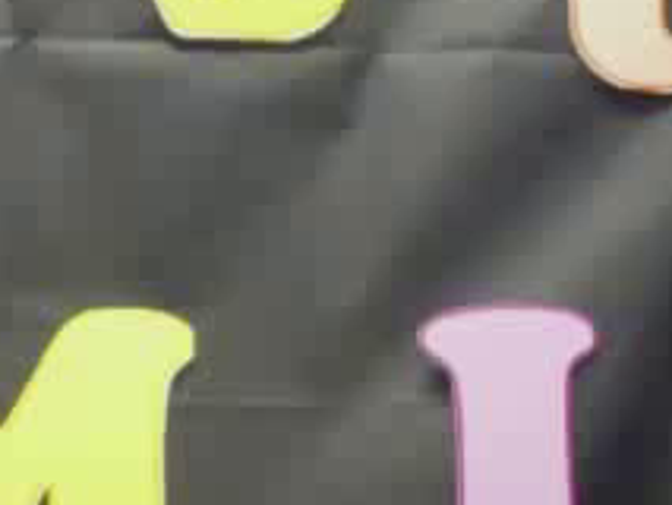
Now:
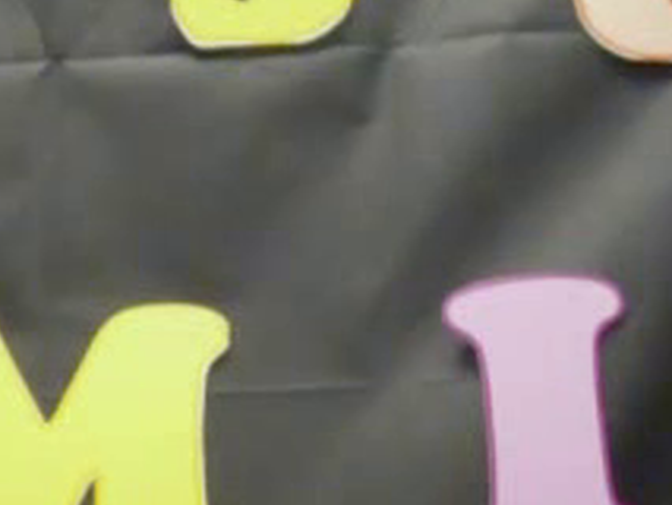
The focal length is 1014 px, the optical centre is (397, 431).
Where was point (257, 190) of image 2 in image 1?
[229, 194]
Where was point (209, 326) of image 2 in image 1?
[173, 334]
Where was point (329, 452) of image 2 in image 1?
[293, 473]
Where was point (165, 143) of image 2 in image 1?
[137, 136]
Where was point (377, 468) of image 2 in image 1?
[341, 491]
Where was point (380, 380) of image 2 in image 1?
[347, 400]
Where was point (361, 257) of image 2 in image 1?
[334, 271]
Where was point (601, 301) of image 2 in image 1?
[576, 335]
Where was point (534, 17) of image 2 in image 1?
[526, 34]
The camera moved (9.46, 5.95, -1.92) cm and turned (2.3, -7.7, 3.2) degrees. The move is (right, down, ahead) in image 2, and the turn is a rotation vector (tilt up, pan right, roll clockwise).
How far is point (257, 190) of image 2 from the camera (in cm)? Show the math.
Same point in image 1: (229, 194)
Lens distortion: too large to triangulate
Depth ≈ 95.4 cm
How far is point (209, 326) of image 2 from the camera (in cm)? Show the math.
Same point in image 1: (173, 334)
Lens distortion: too large to triangulate
Depth ≈ 95.0 cm
